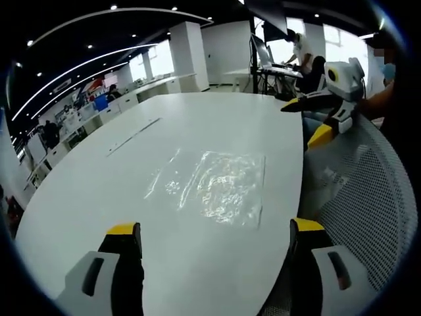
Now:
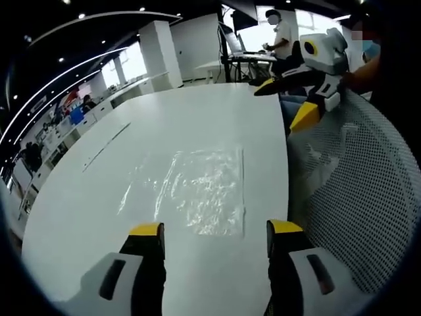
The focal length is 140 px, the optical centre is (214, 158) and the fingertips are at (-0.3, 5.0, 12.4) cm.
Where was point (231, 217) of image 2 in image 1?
[250, 212]
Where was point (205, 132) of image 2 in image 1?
[233, 138]
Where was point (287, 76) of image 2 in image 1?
[310, 97]
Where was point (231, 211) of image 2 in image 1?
[250, 207]
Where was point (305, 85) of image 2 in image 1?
[326, 107]
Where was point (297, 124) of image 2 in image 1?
[313, 141]
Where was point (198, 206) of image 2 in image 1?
[222, 200]
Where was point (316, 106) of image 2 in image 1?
[330, 128]
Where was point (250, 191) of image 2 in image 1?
[268, 193]
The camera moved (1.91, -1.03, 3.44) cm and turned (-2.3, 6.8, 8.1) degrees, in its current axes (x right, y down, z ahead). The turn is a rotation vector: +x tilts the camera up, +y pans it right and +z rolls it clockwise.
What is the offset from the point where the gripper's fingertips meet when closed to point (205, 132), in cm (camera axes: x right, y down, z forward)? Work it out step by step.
Match in image 1: (233, 138)
Lens distortion: small
Corrected for the turn = (233, 138) rotated by (2.3, -6.8, -8.1) degrees = (213, 131)
Parallax in x = 213 - 205 = 8 px, too small to triangulate
Depth by eye ~ 34.3 cm
Right of the camera = (x - centre x) * depth / focal length = (205 - 214) * 34.3 / 140 = -2.2 cm
Down from the camera = (y - centre y) * depth / focal length = (132 - 158) * 34.3 / 140 = -6.4 cm
Offset = (right, down, depth) - fingertips = (-2.2, -6.4, 34.3) - (-0.3, 5.0, 12.4) = (-1.9, -11.4, 21.9) cm
If I closed now, would that point be between the fingertips? no
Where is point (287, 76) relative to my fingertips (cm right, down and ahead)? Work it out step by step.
Match in image 1: (310, 97)
Lens distortion: too large to triangulate
Depth by eye ~ 20.1 cm
Right of the camera ~ 13.6 cm
Down from the camera ~ -15.3 cm
Offset = (right, down, depth) - fingertips = (13.6, -15.3, 20.1) - (-0.3, 5.0, 12.4) = (13.9, -20.3, 7.7) cm
If I closed now, would that point be between the fingertips? no
